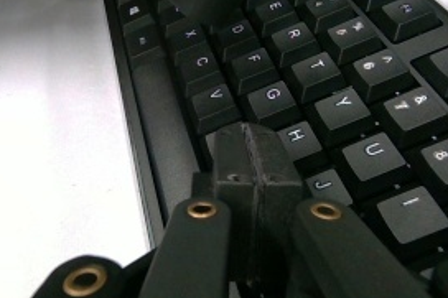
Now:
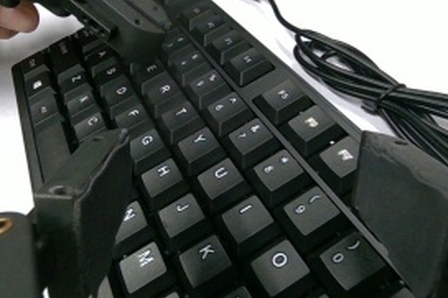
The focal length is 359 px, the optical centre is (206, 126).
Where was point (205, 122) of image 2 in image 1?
[346, 80]
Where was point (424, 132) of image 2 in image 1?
out of view
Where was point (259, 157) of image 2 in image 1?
[425, 136]
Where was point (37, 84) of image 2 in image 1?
[133, 10]
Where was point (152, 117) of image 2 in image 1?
[276, 66]
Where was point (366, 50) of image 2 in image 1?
out of view
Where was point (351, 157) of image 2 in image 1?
out of view
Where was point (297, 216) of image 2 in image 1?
out of view
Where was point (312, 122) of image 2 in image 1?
out of view
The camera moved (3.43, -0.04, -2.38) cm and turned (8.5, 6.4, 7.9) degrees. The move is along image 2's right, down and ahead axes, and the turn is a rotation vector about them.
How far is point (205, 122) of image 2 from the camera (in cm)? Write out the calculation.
Same point in image 1: (346, 80)
Lens distortion: small
Without the rotation = (346, 80) rotated by (-8.5, -6.4, -7.9) degrees = (297, 119)
Disparity in x = 297 - 205 = 92 px
Pixels from centre = 297 - 206 = 91 px
Depth = (focal length * move right - pixels from centre * move ahead) / disparity = (359 * 3.43 - 91 * (-2.38)) / 92 = (1231.37 - (-216.58)) / 92 = 1447.95 / 92 = 15.7 cm
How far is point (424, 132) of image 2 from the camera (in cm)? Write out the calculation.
Same point in image 1: out of view, so can't triangulate
Depth ≈ 13.8 cm
